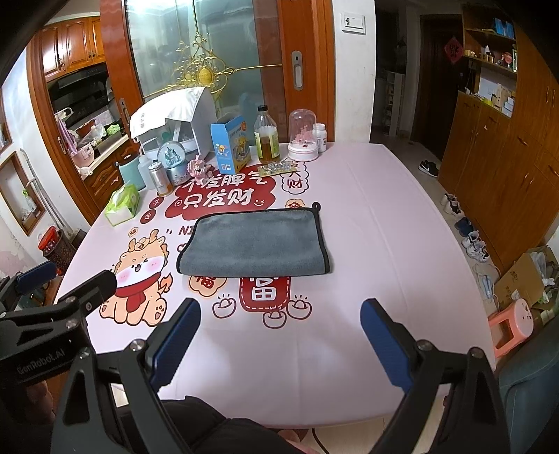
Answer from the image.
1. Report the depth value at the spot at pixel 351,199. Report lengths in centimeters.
53.3 centimeters.
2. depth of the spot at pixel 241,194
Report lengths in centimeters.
58.3 centimeters.
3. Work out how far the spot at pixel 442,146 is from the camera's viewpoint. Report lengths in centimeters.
205.7 centimeters.
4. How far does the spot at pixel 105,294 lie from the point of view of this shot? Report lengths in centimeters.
10.4 centimeters.
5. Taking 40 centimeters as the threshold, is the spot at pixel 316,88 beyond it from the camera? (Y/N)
Y.
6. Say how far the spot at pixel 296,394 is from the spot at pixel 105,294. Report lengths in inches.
11.1 inches.
